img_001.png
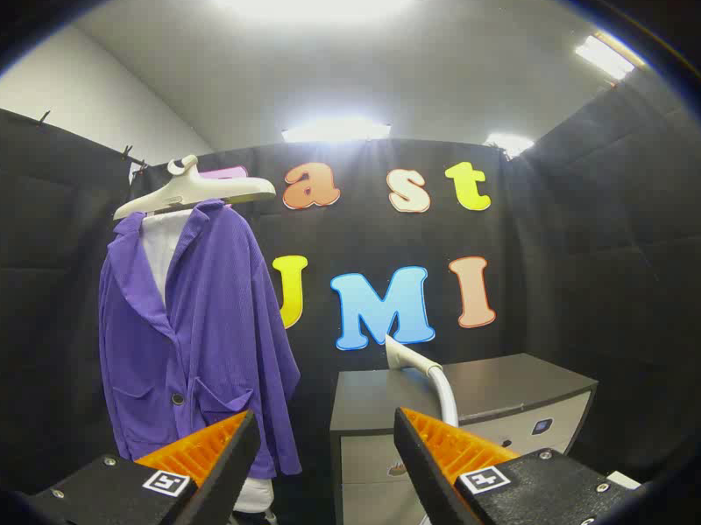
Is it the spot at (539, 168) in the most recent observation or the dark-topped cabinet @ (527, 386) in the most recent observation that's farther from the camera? the spot at (539, 168) in the most recent observation
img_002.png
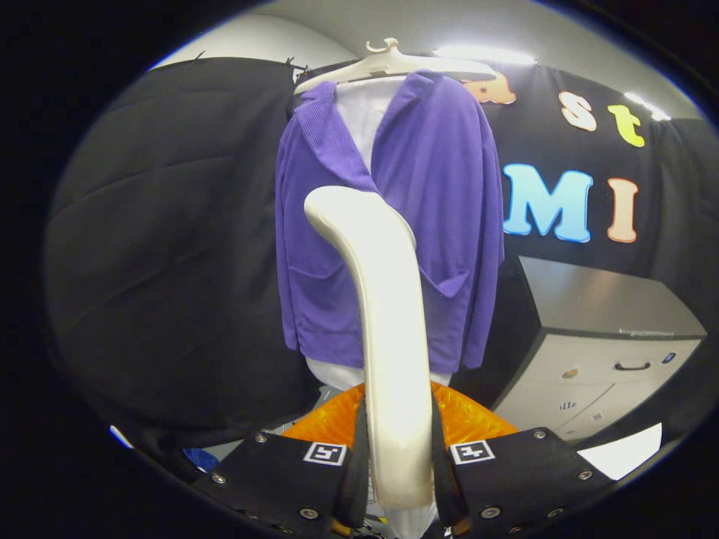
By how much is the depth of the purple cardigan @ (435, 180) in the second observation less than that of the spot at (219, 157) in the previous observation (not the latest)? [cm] 83 centimeters
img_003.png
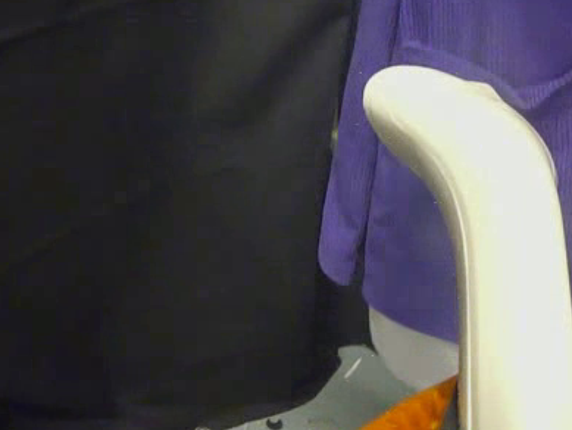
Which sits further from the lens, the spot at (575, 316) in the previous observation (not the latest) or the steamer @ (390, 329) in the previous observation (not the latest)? the spot at (575, 316) in the previous observation (not the latest)
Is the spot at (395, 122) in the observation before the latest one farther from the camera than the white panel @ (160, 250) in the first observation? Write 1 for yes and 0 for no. 0
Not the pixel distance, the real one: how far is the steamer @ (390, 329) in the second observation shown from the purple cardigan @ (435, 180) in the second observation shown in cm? about 26 centimeters
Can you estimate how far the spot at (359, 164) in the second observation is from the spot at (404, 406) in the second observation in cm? about 32 centimeters
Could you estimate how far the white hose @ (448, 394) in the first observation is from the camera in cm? about 41 centimeters
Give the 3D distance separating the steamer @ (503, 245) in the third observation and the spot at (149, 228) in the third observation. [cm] about 82 centimeters
